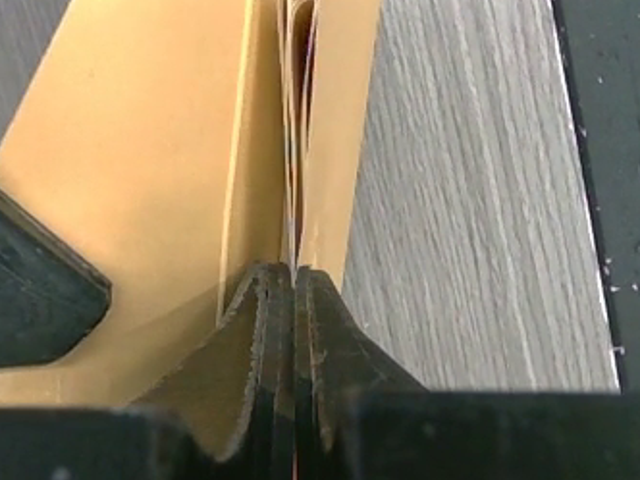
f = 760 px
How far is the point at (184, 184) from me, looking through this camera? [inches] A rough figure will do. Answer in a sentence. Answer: From the lens, the point at (184, 184) is about 5 inches away.
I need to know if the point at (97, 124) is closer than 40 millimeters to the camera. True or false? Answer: False
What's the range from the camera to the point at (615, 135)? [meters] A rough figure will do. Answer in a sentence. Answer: In this image, the depth of the point at (615, 135) is roughly 0.25 meters.
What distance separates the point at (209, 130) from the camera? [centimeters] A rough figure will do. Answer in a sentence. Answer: Along the camera's viewing axis, the point at (209, 130) is 11 centimeters out.
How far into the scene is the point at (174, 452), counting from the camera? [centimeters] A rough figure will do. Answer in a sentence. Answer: Seen from the camera, the point at (174, 452) lies at a depth of 4 centimeters.
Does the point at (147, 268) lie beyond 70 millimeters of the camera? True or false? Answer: True
